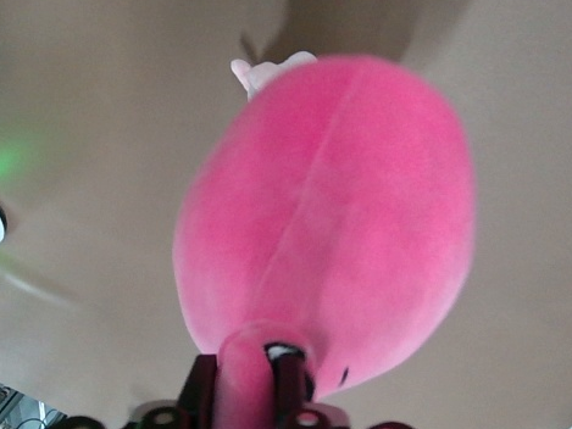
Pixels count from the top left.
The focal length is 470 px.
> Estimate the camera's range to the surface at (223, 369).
13.1 cm
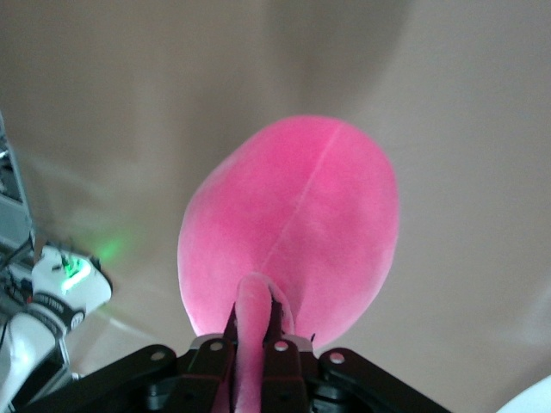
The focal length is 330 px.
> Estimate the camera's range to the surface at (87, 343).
116.0 cm
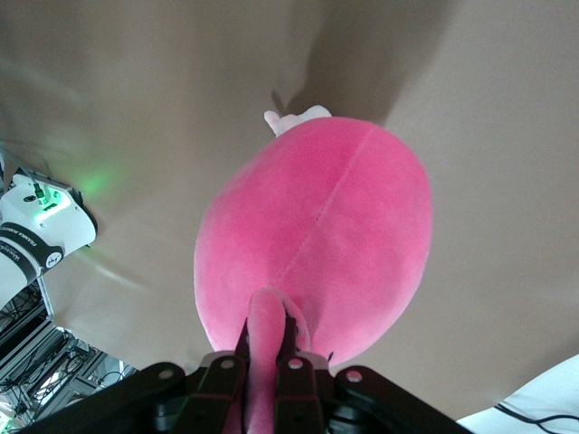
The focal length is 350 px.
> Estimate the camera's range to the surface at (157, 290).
89.3 cm
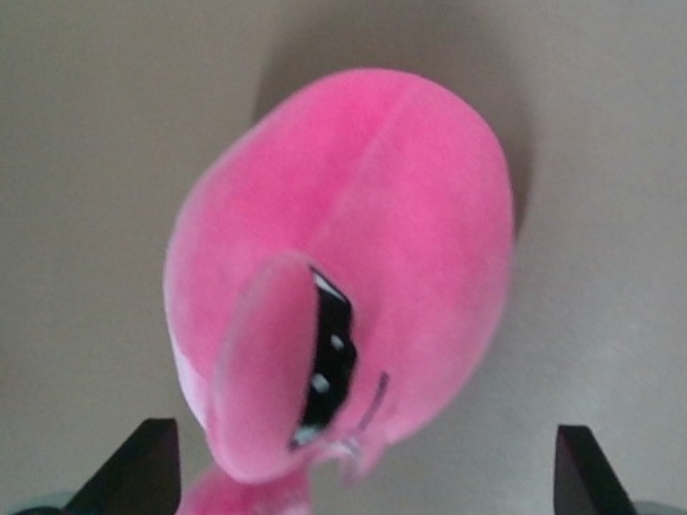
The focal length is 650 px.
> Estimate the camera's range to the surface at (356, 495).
41.0 cm
